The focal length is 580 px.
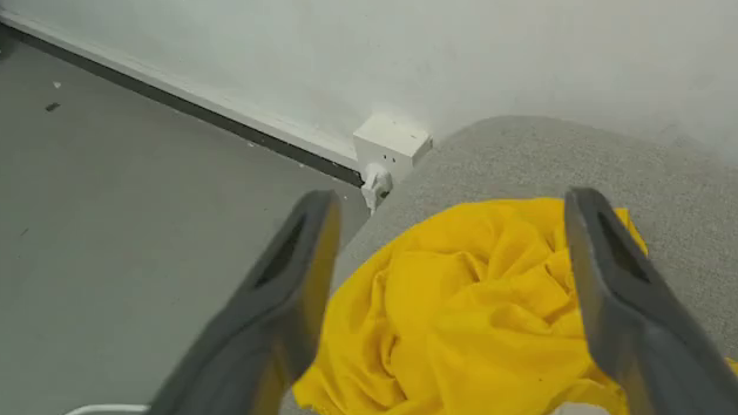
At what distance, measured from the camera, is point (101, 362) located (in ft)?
2.672

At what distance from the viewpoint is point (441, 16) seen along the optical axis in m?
0.595

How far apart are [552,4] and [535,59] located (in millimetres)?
67

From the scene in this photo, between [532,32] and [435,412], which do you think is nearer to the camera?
[435,412]

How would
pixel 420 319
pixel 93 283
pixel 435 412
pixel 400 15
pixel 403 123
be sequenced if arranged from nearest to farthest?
pixel 435 412
pixel 420 319
pixel 400 15
pixel 403 123
pixel 93 283

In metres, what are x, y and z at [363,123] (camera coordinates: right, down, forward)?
(-0.008, -0.118, 0.831)

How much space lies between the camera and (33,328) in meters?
0.871

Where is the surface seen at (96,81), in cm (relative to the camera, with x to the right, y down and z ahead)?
(-55.0, -26.1, 127.2)

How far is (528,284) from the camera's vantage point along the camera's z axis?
0.265 meters

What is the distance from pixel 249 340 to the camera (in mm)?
78

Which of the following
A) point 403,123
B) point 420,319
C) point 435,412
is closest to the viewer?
point 435,412

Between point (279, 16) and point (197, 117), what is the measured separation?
41.5 cm

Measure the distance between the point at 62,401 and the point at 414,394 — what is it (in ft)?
2.186

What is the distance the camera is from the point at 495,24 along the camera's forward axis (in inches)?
21.79

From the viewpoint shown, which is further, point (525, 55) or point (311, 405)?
point (525, 55)

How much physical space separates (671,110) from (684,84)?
0.107 feet

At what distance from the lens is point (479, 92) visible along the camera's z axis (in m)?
0.635

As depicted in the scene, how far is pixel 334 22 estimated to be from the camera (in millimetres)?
718

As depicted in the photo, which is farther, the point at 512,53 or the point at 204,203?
the point at 204,203

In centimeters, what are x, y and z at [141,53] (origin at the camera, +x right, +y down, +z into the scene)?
(-42.4, -29.2, 115.2)

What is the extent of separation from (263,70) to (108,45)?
0.494 m

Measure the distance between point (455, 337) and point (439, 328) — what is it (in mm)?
12

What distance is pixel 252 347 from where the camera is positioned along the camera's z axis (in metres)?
0.078
